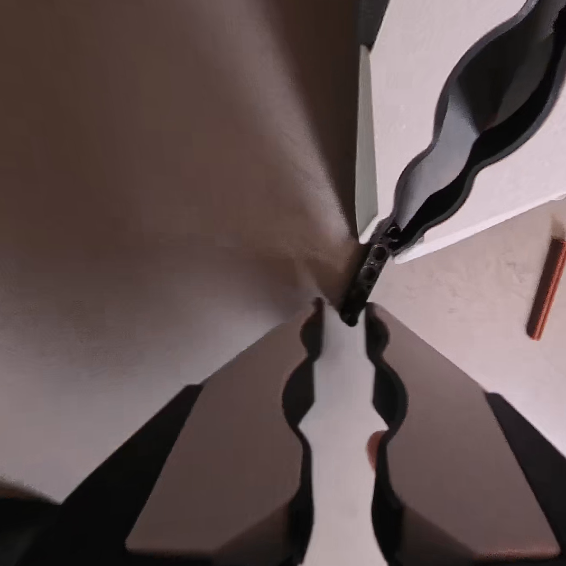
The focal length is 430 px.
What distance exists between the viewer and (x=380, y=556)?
179 mm

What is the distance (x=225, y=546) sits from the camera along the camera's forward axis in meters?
0.060

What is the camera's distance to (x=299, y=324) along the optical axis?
118mm

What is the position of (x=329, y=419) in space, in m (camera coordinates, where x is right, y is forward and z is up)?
(0.020, 0.169, -0.057)

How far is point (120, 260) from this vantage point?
0.162 metres

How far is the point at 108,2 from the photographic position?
0.491ft

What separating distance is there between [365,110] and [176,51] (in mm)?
70

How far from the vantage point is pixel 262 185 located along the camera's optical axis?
0.156 m

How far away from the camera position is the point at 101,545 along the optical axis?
6.3cm

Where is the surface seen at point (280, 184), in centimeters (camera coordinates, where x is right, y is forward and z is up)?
(0.1, 15.5, 3.2)

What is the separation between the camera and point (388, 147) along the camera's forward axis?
4.49 inches

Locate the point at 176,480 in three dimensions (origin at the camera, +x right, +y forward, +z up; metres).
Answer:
(-0.018, 0.073, -0.034)

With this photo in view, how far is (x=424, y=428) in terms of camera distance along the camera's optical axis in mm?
78
